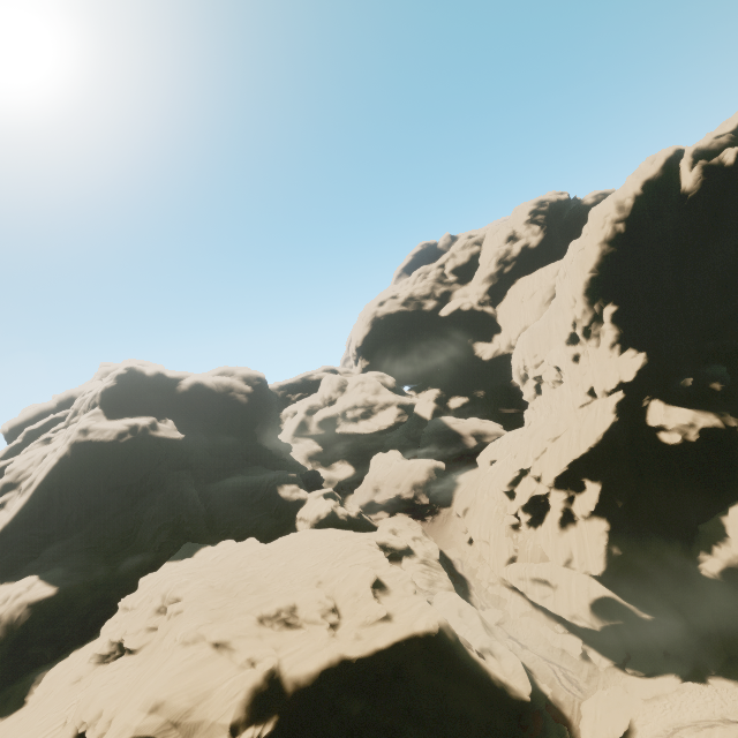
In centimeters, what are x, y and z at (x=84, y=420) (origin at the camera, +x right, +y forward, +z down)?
(-4128, 5359, 745)

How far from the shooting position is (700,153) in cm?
3419

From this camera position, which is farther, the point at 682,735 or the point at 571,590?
the point at 571,590

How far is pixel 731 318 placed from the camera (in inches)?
1474

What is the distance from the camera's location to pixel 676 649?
31.1 m

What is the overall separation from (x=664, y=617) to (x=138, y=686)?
4067 cm

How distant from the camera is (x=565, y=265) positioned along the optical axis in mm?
63688

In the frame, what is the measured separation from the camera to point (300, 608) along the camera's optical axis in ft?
96.3

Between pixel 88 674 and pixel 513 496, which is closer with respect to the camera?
pixel 88 674

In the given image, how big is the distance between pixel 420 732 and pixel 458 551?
29121 mm

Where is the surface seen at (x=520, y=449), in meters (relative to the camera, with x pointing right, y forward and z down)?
(20.30, 49.41, 10.73)

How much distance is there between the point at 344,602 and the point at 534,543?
2360cm

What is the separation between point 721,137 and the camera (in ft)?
110

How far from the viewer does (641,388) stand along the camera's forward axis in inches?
1467

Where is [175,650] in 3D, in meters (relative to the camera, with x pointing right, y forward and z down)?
(-12.81, 24.47, 18.70)

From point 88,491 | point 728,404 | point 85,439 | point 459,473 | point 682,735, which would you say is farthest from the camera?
point 459,473

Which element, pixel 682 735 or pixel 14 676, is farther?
pixel 14 676

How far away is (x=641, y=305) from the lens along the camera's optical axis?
37.8 meters

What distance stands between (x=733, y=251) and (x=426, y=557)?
45.4 meters

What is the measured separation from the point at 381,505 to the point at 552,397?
36.0 m

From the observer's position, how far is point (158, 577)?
35.5 meters

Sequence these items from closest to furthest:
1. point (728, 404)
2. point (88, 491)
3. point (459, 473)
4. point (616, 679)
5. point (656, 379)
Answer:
point (616, 679), point (728, 404), point (656, 379), point (88, 491), point (459, 473)

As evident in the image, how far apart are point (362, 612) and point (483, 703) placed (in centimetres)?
1028
